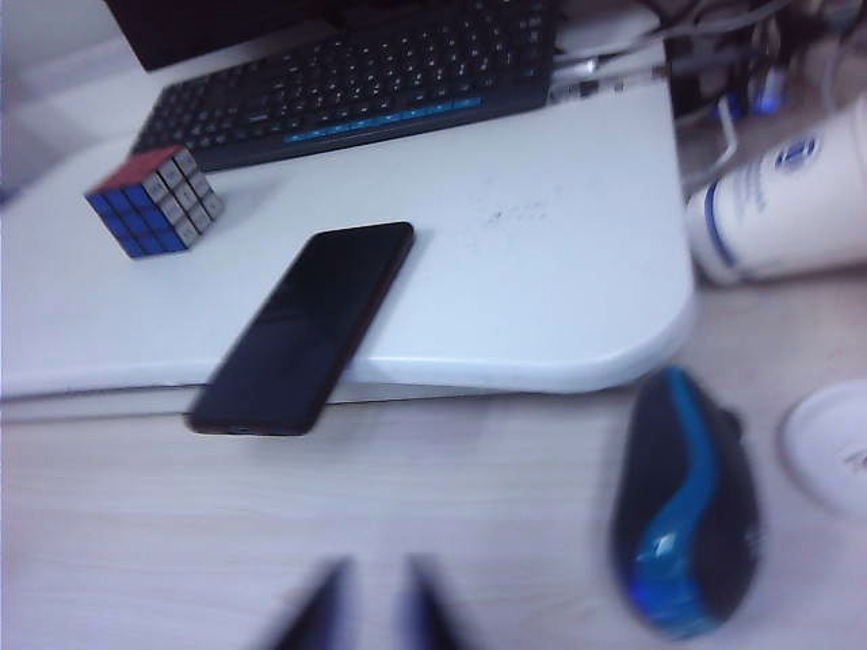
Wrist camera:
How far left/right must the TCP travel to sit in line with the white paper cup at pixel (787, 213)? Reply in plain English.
Probably 16.0 centimetres right.
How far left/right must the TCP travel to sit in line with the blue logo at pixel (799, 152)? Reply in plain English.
Probably 16.4 centimetres right.
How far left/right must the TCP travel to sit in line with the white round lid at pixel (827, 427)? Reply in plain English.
Probably 16.1 centimetres right.
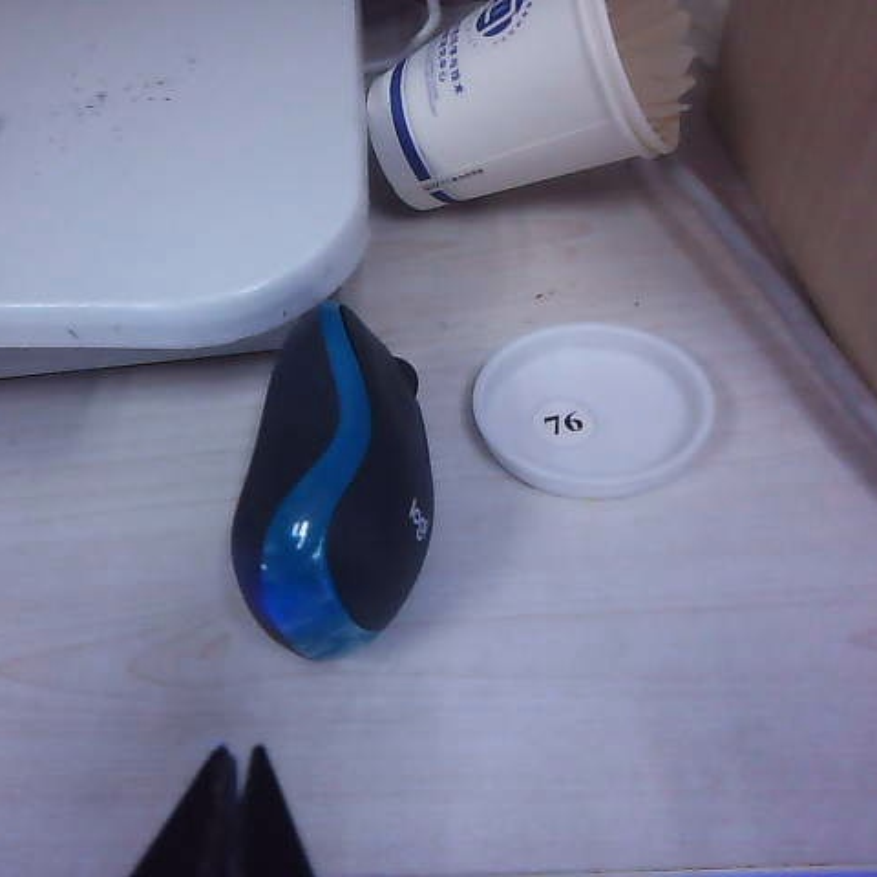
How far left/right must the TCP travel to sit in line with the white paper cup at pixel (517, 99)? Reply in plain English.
Probably 6.7 centimetres right.
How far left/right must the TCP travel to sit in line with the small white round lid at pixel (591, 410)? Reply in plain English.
Probably 8.7 centimetres right.
